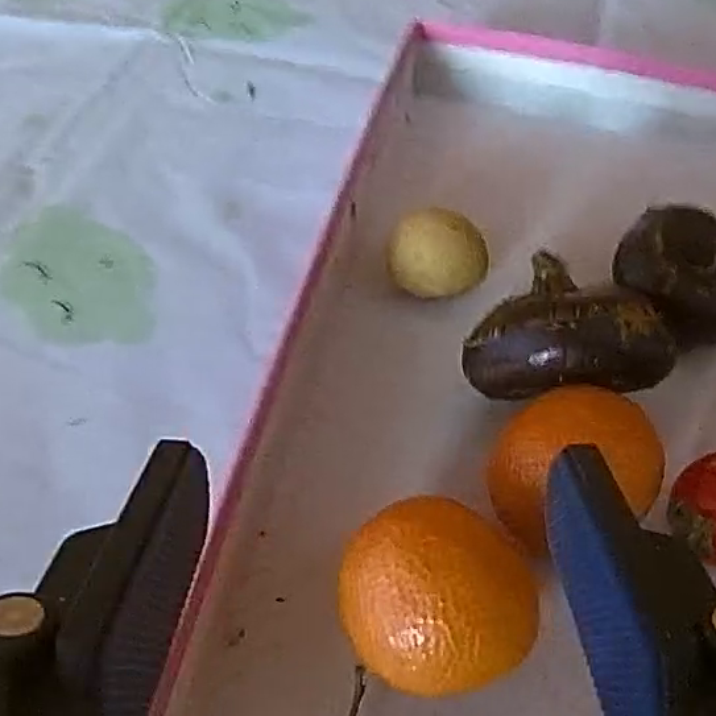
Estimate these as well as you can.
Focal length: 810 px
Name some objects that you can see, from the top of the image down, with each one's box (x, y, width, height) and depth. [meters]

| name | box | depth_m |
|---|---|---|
| small yellow-green fruit | [388, 208, 101, 91] | 0.221 |
| dark brown eggplant | [462, 251, 216, 149] | 0.180 |
| orange fruit | [487, 385, 178, 171] | 0.165 |
| orange fruit | [338, 496, 200, 200] | 0.140 |

